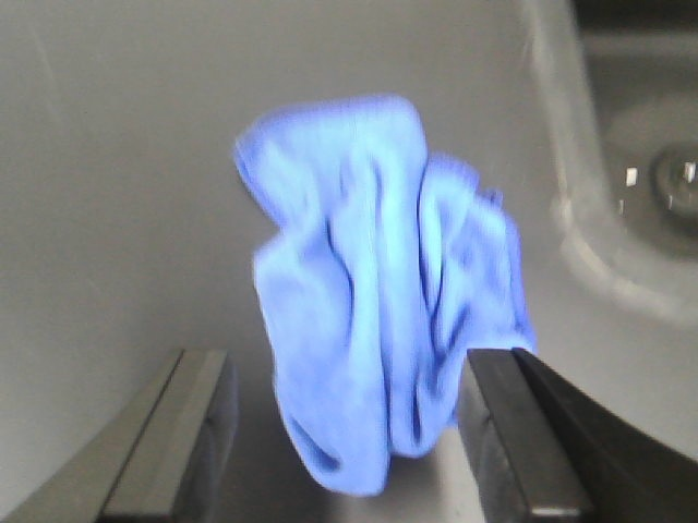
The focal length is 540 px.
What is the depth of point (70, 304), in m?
0.254
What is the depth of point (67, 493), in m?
0.073
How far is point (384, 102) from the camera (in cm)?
29.7
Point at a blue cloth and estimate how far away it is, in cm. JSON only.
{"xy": [388, 272], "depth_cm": 20.8}
